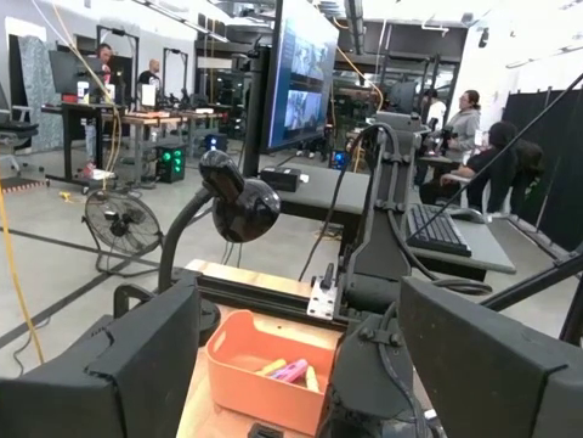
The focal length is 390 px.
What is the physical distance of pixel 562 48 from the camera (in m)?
5.440

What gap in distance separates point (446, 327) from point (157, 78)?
19.756 ft

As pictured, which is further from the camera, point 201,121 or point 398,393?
point 201,121

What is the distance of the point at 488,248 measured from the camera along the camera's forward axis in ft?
3.772

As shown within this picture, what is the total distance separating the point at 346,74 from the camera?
5.796 meters

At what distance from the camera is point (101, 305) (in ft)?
7.651

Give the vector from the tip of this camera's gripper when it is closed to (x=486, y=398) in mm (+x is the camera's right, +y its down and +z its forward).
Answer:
(34, 12, -36)

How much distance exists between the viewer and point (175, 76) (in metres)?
6.014

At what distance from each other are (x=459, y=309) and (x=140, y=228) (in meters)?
2.958

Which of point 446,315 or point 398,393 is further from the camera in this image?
point 398,393

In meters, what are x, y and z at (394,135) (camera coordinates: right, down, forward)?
(0.125, -0.102, 0.495)

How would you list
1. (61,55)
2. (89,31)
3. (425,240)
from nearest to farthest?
(425,240) → (61,55) → (89,31)

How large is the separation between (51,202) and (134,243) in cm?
189.7

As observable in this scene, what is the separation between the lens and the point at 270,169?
1.250m

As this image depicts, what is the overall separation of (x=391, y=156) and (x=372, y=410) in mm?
287

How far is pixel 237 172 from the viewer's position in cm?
65.1

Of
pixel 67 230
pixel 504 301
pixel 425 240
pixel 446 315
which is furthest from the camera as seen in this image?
pixel 67 230

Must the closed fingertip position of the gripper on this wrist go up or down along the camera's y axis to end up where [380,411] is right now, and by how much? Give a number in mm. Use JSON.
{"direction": "down", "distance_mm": 129}

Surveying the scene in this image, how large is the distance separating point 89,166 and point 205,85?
2250mm

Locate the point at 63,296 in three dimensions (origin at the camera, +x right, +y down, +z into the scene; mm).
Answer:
(-1449, 490, 2372)

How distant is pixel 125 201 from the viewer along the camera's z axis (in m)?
2.748

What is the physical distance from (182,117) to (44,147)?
2.095 metres

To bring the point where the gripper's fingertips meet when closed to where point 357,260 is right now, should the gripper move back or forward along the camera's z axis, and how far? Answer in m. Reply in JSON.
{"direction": "forward", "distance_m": 0.314}

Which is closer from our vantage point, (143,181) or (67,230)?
(67,230)

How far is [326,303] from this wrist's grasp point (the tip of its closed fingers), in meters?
0.716

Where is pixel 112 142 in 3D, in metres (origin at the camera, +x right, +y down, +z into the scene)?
(-2.302, -0.975, 4.870)

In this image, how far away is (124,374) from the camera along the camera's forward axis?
5.9 cm
